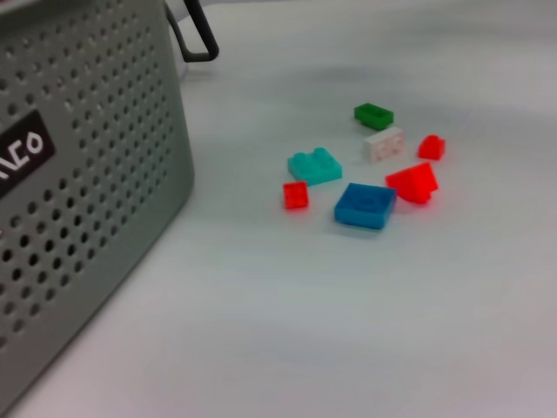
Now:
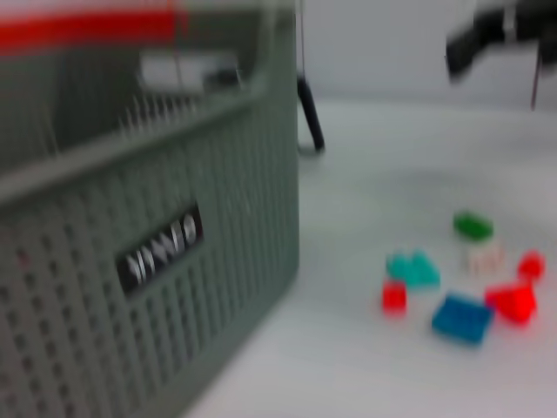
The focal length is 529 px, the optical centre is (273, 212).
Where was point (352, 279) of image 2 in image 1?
[254, 185]
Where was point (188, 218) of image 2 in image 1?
[28, 127]
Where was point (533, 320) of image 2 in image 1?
[435, 198]
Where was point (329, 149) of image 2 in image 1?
[223, 54]
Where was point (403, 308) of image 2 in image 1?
[305, 207]
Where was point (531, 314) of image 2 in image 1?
[431, 194]
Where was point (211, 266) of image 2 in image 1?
[74, 184]
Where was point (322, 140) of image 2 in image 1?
[216, 46]
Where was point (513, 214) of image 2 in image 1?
[413, 101]
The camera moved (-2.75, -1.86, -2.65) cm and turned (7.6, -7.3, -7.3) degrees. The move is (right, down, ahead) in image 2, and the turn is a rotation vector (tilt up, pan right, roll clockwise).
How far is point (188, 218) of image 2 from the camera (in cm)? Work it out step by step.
In image 1: (28, 127)
Lens distortion: small
With the camera's turn undone = (28, 127) rotated by (-7.6, 7.3, 7.3) degrees = (116, 176)
Disparity in x = 116 - 188 = -72 px
Pixels from centre = 116 - 273 = -157 px
Depth = (focal length * move right - pixels from centre * move ahead) / disparity = (529 * (-2.75) - (-157) * (-2.65)) / (-72) = (-1454.75 - 416.05) / (-72) = -1870.8 / (-72) = 26.0 cm
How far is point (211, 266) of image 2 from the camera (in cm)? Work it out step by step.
In image 1: (74, 184)
Lens distortion: small
With the camera's turn undone = (74, 184) rotated by (-7.6, 7.3, 7.3) degrees = (148, 234)
Disparity in x = 148 - 211 = -63 px
Pixels from centre = 148 - 273 = -125 px
Depth = (focal length * move right - pixels from centre * move ahead) / disparity = (529 * (-2.75) - (-125) * (-2.65)) / (-63) = (-1454.75 - 331.25) / (-63) = -1786 / (-63) = 28.3 cm
